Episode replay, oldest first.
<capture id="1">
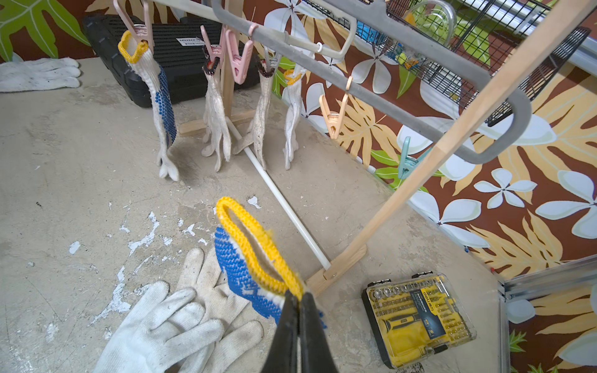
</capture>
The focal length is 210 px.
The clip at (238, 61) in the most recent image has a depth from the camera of 31.0 centimetres.
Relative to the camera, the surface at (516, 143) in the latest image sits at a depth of 42.1 centimetres.
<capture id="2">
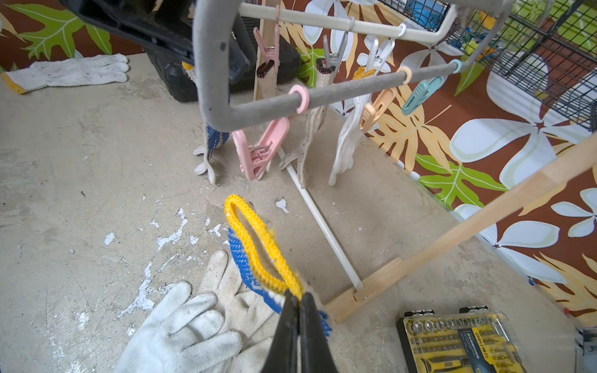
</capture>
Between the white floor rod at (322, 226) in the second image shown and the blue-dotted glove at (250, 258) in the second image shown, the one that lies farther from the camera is the white floor rod.
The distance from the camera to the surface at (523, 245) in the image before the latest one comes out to 49.8 centimetres.
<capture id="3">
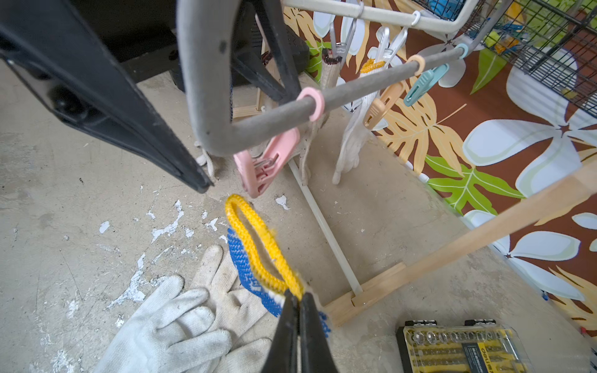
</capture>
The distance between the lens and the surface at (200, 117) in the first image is 53.2 centimetres.
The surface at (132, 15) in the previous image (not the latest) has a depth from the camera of 10.8 centimetres.
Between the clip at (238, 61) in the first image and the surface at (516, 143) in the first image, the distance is 54.9 centimetres.
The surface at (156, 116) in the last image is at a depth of 8.1 centimetres.
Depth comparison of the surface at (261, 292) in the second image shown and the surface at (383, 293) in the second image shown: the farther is the surface at (383, 293) in the second image shown.
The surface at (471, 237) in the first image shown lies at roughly 56.2 centimetres from the camera.
